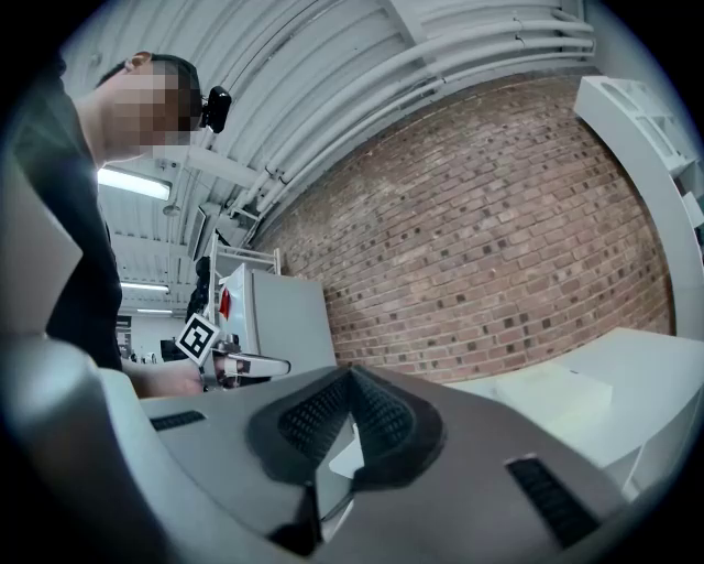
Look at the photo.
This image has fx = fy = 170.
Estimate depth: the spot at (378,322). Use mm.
956mm, roughly.
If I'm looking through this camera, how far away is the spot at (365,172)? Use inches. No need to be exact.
It's roughly 44in from the lens.
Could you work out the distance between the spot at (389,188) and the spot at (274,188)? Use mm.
The distance is about 1128mm.
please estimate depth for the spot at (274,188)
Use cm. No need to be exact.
Depth: 140cm.
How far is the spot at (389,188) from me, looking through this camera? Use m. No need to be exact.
I'd say 1.00m.
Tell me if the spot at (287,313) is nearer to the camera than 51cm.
Nope
